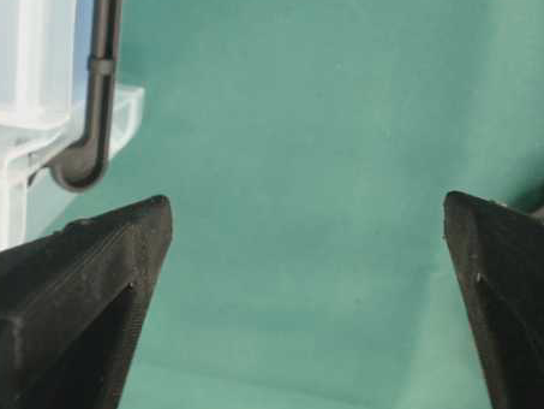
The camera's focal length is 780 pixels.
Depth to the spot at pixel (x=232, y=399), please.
0.444 m
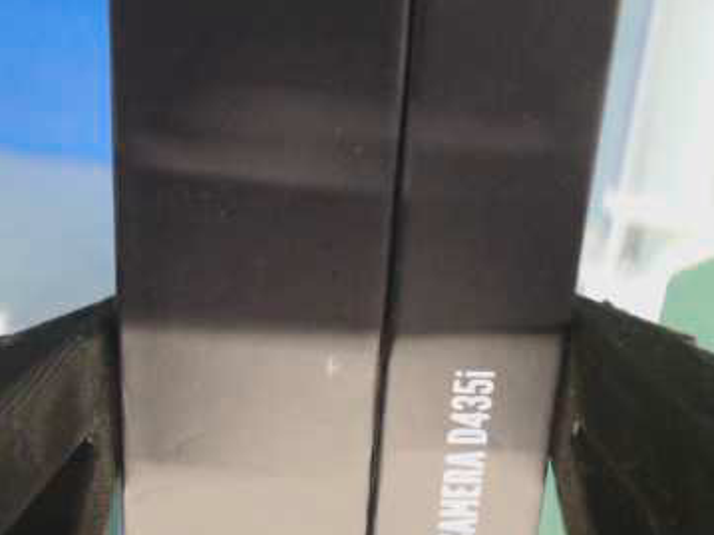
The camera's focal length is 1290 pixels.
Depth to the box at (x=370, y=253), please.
0.138 m
